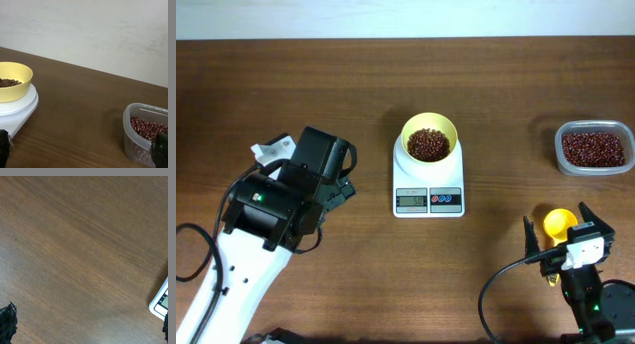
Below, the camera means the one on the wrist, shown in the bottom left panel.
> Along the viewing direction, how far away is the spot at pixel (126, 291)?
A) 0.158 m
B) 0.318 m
B
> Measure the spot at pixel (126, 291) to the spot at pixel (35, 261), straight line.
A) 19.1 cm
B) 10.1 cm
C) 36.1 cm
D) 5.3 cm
A
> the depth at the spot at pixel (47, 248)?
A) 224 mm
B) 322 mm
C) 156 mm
B
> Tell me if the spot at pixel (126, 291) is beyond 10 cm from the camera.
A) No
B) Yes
B
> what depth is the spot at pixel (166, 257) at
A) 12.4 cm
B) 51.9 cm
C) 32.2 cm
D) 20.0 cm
C
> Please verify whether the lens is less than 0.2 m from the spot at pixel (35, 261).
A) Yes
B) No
B
